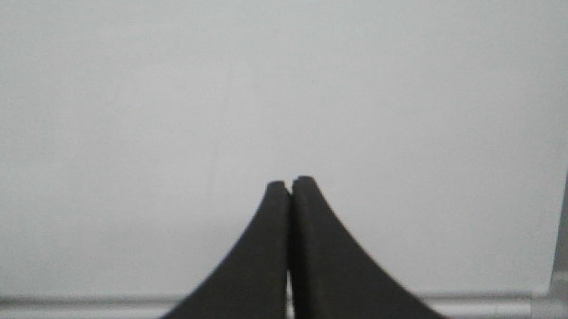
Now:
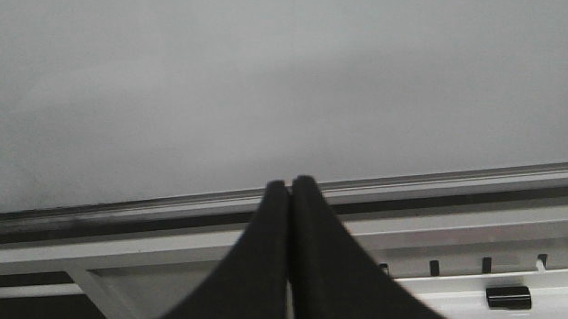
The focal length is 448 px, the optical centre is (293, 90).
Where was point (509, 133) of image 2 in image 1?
[412, 232]
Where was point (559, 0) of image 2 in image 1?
[456, 97]
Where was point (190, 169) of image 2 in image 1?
[65, 239]
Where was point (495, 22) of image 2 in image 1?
[401, 110]
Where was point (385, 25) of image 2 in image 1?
[302, 97]
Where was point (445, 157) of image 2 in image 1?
hidden
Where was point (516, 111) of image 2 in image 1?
[418, 207]
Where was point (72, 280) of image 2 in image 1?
out of view
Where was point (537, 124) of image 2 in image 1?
[438, 224]
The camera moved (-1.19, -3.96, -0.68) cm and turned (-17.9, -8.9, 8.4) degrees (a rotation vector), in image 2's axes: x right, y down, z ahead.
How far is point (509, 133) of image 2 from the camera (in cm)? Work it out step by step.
Match in image 1: (412, 232)
Lens distortion: small
With the camera's turn undone = (412, 232) rotated by (17.9, 8.9, -8.4) degrees = (494, 67)
Disparity in y = 67 − 133 = -66 px
Pixels from centre = 67 − 90 = -23 px
Depth = (focal length × move down − pixels from centre × move ahead) ÷ disparity = (448 × (-3.96) − (-23) × (-0.68)) ÷ (-66) = (-1774.08 − 15.64) ÷ (-66) = -1789.72 ÷ (-66) = 27.1 cm
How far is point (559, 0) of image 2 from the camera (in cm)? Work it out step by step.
Match in image 1: (456, 97)
Lens distortion: small
With the camera's turn undone = (456, 97) rotated by (17.9, 8.9, -8.4) degrees = (541, -85)
Disparity in y = -85 − 0 = -85 px
Pixels from centre = -85 − 90 = -175 px
Depth = (focal length × move down − pixels from centre × move ahead) ÷ disparity = (448 × (-3.96) − (-175) × (-0.68)) ÷ (-85) = (-1774.08 − 119) ÷ (-85) = -1893.08 ÷ (-85) = 22.3 cm
